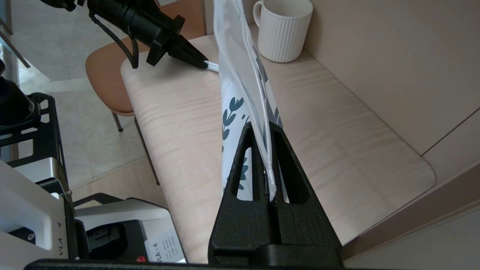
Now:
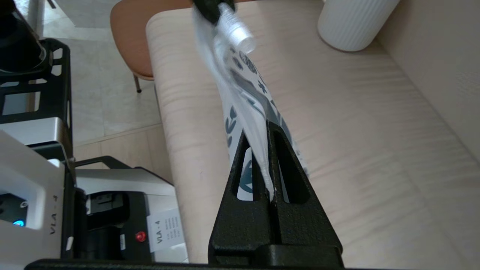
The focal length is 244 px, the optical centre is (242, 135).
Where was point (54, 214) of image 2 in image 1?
[60, 238]
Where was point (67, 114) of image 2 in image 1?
[60, 154]
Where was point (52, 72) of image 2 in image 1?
[41, 120]
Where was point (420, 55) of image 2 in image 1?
[335, 56]
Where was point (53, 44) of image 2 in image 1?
[38, 96]
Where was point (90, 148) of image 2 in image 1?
[80, 191]
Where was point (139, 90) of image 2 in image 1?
[121, 129]
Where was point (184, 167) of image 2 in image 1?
[165, 169]
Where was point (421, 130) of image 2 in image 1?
[346, 111]
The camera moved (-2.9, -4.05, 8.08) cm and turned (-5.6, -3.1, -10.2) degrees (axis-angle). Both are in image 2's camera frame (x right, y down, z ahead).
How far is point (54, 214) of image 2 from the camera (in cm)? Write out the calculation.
In image 1: (60, 238)
Lens distortion: small
Corrected for the turn = (60, 238) rotated by (5.6, 3.1, 10.2) degrees = (72, 178)
Parallax in y = 178 − 214 = -36 px
Pixels from centre = 178 − 135 = 43 px
Depth = (focal length × move down − pixels from centre × move ahead) ÷ parallax = (244 × (-4.05) − 43 × 8.08) ÷ (-36) = (-988.2 − 347.44) ÷ (-36) = -1335.64 ÷ (-36) = 37.1 cm
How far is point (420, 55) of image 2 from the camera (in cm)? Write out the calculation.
In image 1: (335, 56)
Lens distortion: small
Corrected for the turn = (335, 56) rotated by (5.6, 3.1, 10.2) degrees = (370, 47)
Parallax in x = 370 − 420 = -50 px
Pixels from centre = 370 − 242 = 128 px
Depth = (focal length × move right − pixels from centre × move ahead) ÷ parallax = (244 × (-2.9) − 128 × 8.08) ÷ (-50) = (-707.6 − 1034.24) ÷ (-50) = -1741.84 ÷ (-50) = 34.8 cm
